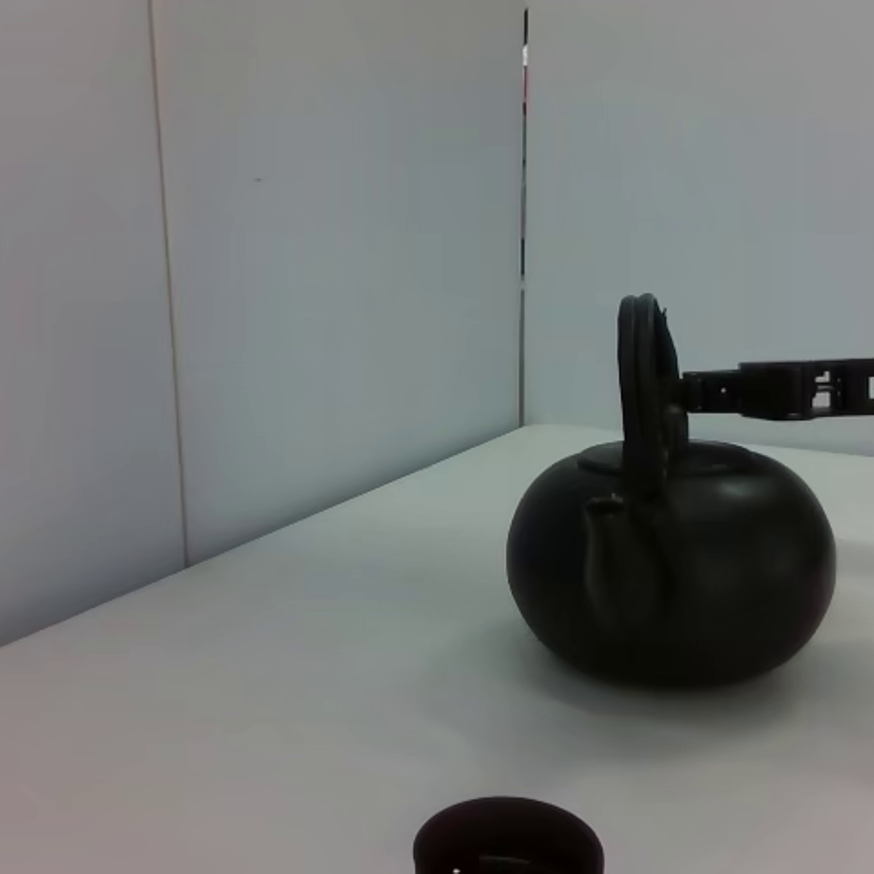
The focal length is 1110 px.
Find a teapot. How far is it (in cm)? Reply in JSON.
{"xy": [674, 567], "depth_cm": 41.7}
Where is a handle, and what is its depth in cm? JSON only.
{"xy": [640, 365], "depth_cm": 42.2}
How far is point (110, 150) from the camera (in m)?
0.559
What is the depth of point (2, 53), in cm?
50.2
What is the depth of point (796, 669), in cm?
47.9
